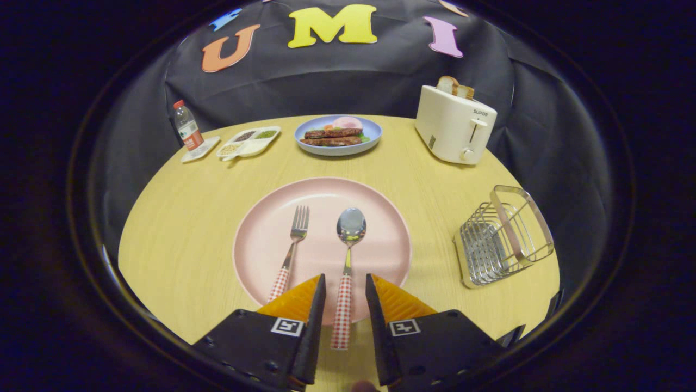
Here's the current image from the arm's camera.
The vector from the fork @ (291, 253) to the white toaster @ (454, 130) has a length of 35 centimetres.
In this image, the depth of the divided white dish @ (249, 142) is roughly 35 centimetres.
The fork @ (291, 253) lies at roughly 17 centimetres from the camera.
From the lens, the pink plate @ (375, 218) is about 21 centimetres away.
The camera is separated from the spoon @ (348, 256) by 18 centimetres.
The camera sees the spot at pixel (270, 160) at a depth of 33 centimetres.
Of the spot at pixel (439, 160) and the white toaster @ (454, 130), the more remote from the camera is the spot at pixel (439, 160).
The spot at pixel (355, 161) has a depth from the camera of 33 centimetres.
